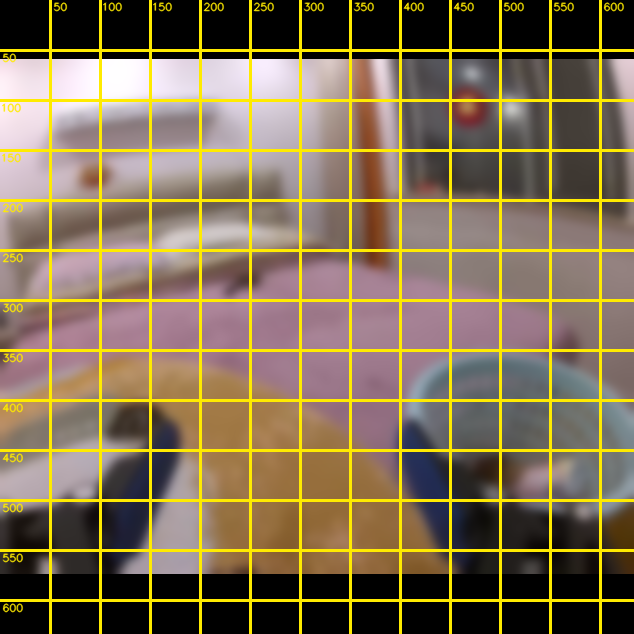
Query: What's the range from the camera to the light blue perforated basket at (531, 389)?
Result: Roughly 0.374 metres
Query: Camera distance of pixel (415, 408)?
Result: Roughly 0.300 metres
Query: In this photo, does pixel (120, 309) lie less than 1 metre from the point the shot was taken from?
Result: Nope
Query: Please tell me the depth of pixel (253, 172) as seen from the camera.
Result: Roughly 2.268 metres
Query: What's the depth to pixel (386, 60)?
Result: Roughly 1.890 metres
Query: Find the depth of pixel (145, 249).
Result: Roughly 1.504 metres
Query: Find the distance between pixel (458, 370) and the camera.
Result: Roughly 0.378 metres
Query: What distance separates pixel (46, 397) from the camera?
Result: Roughly 0.276 metres
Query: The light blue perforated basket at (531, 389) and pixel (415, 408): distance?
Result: Roughly 0.202 metres
